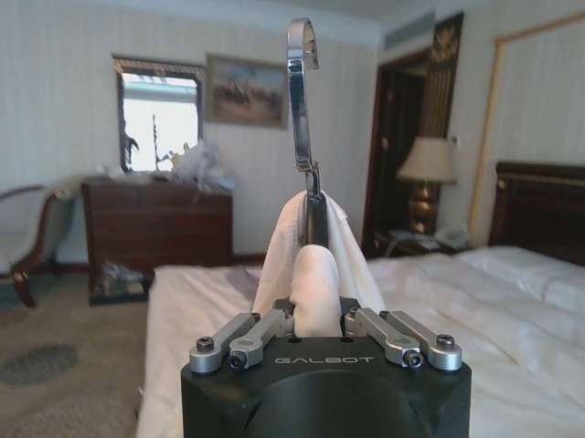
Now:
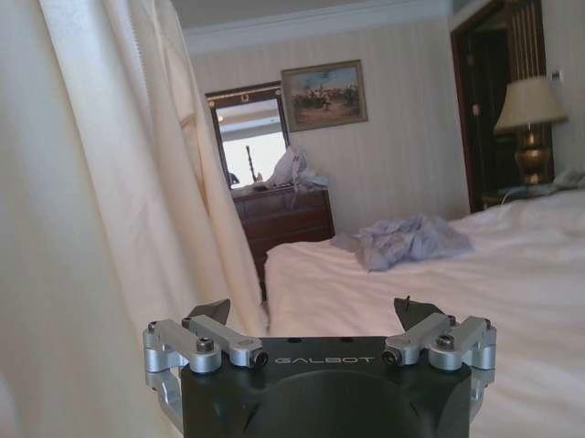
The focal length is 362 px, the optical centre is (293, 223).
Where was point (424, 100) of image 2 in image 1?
[342, 122]
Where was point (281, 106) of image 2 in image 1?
[200, 91]
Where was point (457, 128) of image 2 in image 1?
[366, 156]
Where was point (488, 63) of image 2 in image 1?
[404, 104]
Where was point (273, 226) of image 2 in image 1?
[168, 222]
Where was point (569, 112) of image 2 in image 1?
[459, 178]
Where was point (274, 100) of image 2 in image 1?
[193, 82]
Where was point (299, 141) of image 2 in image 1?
[212, 134]
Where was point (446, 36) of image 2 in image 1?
[374, 66]
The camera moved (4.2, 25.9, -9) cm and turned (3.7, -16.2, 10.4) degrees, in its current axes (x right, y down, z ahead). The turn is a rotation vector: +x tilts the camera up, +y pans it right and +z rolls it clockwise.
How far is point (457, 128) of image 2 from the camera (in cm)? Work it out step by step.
Match in image 1: (366, 156)
Lens distortion: small
Without the rotation = (366, 156) rotated by (-3.7, 16.2, -10.4) degrees = (467, 152)
Shift in y = 152 − 128 = 24 px
Pixels from centre = 152 − 223 = -71 px
Depth = (focal length × move down − pixels from centre × move ahead) / shift = (362 × 25.9 − (-71) × (-9)) / 24 = (9375.8 − 639) / 24 = 8736.8 / 24 = 364.0 cm
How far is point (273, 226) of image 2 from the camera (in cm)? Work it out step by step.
Match in image 1: (168, 222)
Lens distortion: small
Without the rotation = (168, 222) rotated by (-3.7, 16.2, -10.4) degrees = (278, 257)
Shift in y = 257 − 226 = 31 px
Pixels from centre = 257 − 223 = 34 px
Depth = (focal length × move down − pixels from centre × move ahead) / shift = (362 × 25.9 − 34 × (-9)) / 31 = (9375.8 − (-306)) / 31 = 9681.8 / 31 = 312.3 cm
